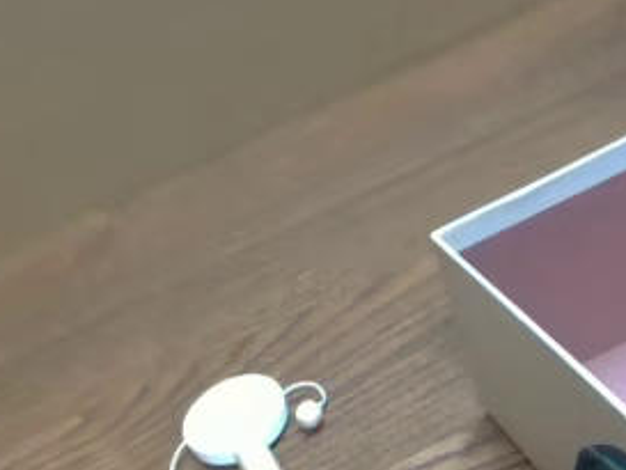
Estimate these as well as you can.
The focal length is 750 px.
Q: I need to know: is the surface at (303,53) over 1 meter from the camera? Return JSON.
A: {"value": false}
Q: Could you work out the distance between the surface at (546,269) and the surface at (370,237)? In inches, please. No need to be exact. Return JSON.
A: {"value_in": 7}
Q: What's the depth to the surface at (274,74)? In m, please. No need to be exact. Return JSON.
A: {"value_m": 0.60}
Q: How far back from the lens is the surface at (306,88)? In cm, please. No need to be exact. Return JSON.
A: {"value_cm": 61}
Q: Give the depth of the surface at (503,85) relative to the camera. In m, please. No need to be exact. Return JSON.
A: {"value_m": 0.54}
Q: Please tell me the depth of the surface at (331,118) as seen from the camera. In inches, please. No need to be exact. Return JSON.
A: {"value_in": 23}
